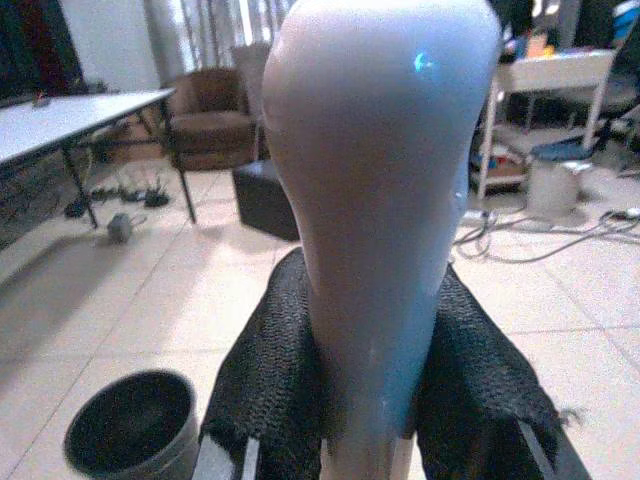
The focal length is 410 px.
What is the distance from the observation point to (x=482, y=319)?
0.066 metres

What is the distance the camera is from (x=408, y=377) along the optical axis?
0.206ft

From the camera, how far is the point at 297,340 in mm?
61

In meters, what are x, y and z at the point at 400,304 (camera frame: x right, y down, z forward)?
(0.010, 0.009, 0.055)

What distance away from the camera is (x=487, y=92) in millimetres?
61

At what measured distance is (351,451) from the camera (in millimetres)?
72

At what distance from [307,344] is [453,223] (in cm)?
2.8

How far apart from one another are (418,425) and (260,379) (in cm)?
3.2

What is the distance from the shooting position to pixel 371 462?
0.241ft

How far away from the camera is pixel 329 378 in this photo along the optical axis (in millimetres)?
64

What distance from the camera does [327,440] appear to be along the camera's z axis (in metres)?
0.073

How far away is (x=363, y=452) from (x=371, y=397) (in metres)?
0.016

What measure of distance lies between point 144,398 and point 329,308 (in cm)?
94.6

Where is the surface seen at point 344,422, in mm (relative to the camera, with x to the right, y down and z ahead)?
(4, 30, 68)

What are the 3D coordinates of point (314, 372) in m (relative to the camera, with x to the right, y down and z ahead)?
(-0.001, 0.019, 0.060)

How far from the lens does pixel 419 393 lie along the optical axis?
68mm
